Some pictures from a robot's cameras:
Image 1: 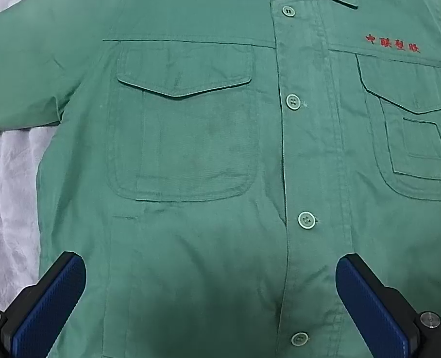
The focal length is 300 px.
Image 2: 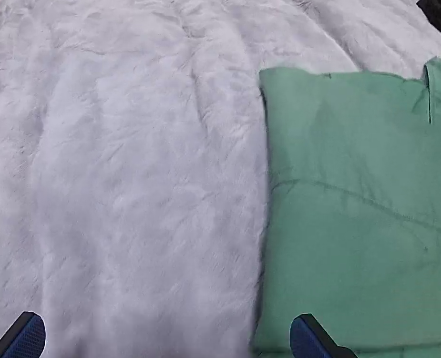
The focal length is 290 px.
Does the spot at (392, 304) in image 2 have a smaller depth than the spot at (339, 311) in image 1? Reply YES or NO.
YES
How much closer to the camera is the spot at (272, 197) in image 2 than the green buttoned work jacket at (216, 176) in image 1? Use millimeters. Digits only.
72
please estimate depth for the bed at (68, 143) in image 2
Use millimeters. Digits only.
215
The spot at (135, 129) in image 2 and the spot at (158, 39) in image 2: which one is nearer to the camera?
spot at (135, 129) in image 2
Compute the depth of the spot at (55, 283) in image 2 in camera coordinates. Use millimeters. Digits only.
154
